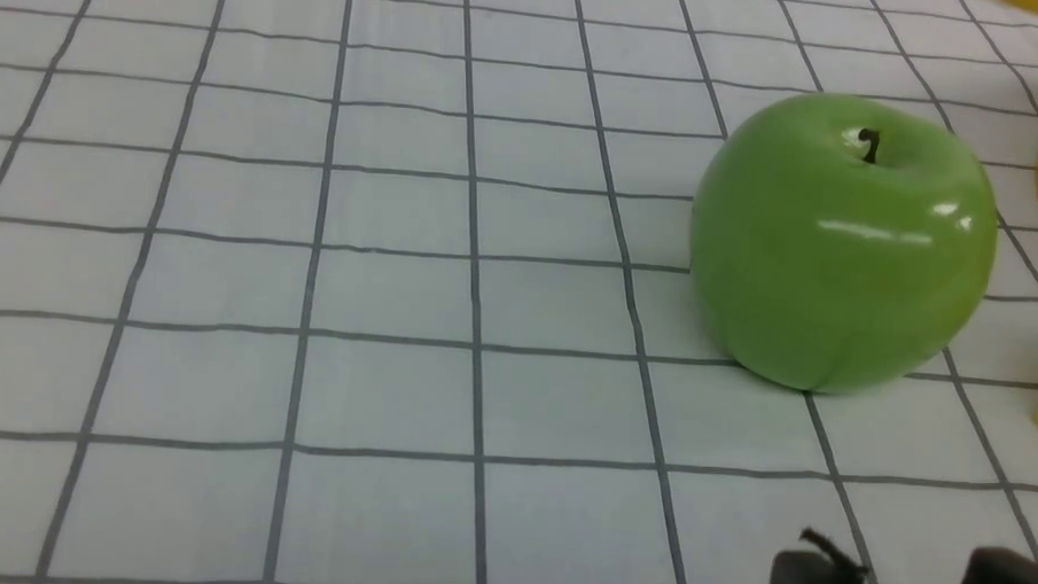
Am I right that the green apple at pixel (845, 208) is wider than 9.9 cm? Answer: no
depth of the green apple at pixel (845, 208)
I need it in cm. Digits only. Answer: 24.9
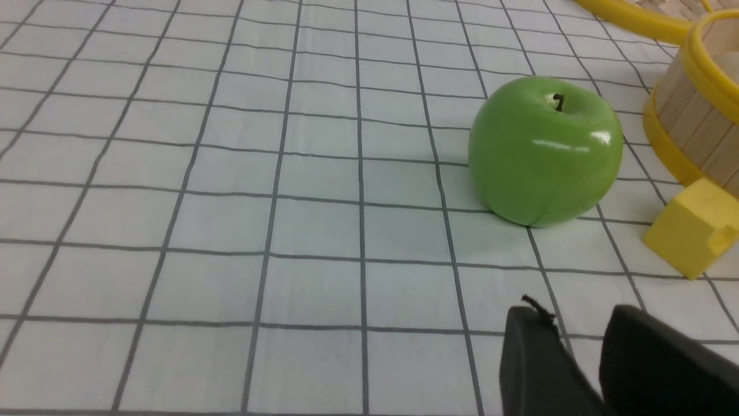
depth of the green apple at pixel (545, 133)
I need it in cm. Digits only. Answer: 25.0
